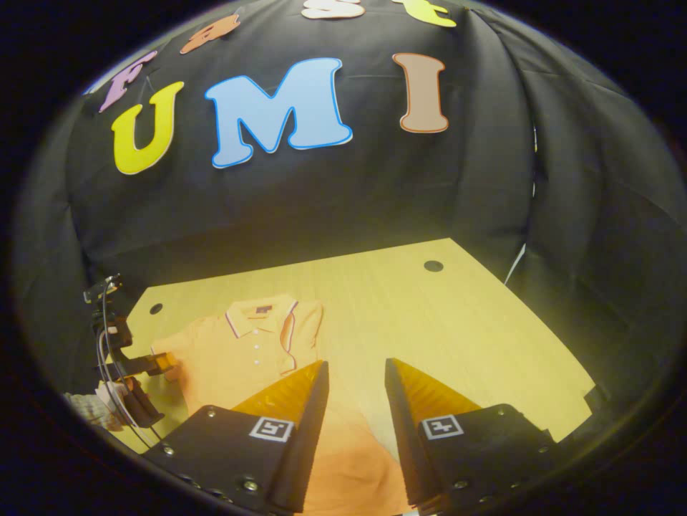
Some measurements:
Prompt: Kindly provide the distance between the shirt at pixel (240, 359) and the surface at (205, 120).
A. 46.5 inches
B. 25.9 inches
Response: B. 25.9 inches

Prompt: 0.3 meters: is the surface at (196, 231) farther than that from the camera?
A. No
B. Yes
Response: B. Yes

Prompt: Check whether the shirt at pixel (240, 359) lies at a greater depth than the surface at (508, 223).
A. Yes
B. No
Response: B. No

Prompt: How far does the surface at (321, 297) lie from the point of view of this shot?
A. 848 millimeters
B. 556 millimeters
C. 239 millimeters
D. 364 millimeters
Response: B. 556 millimeters

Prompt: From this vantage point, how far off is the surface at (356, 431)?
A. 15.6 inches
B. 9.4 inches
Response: B. 9.4 inches

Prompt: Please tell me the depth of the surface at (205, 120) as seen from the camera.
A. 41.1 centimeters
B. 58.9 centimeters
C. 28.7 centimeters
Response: A. 41.1 centimeters

